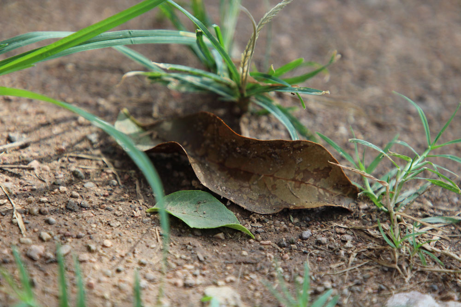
**Question:** size check: the pointed green leaf at (200,210) or the fallen plant debris at (247,163), which wins?
**Answer:** Going with the fallen plant debris.

